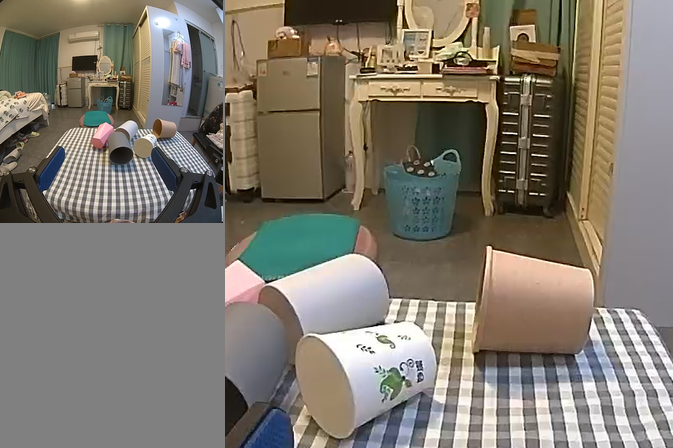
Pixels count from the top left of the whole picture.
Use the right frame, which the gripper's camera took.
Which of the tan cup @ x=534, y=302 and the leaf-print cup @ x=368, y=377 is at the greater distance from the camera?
the tan cup
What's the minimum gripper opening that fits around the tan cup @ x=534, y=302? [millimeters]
around 92 mm
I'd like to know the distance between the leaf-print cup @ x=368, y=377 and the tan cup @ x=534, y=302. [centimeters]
around 14.2 cm
